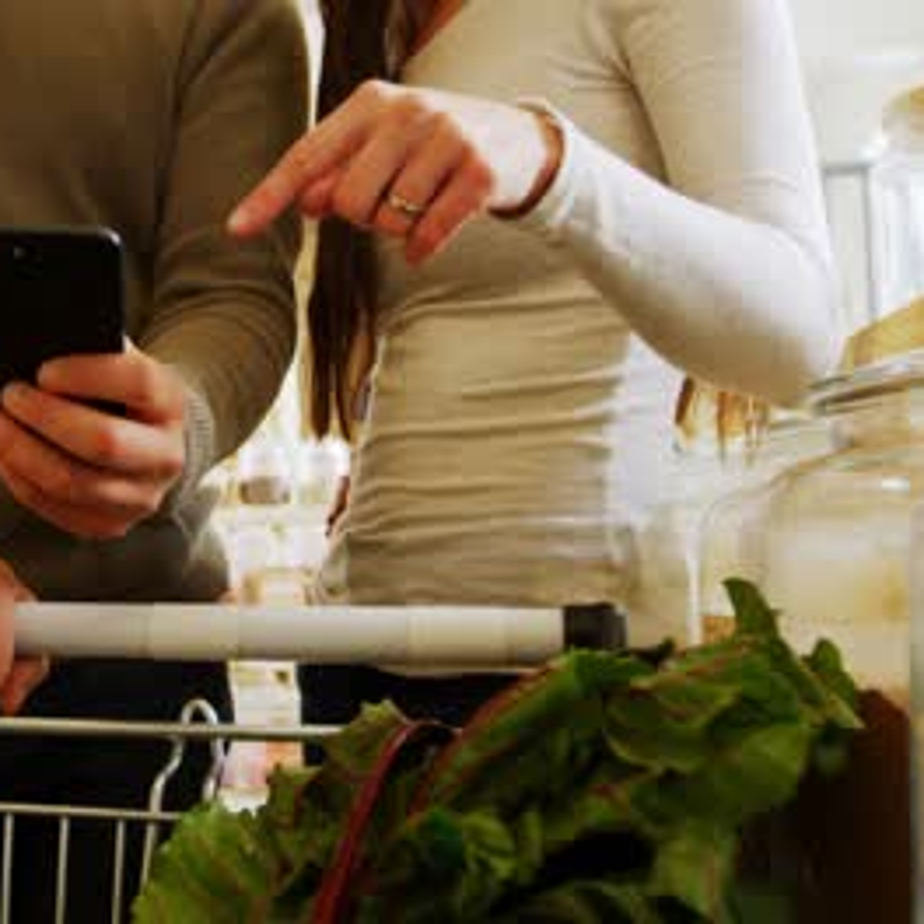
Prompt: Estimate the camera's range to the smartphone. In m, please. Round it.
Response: I'd estimate 1.0m.

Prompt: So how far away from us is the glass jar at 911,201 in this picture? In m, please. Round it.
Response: The glass jar at 911,201 sits about 1.6m away.

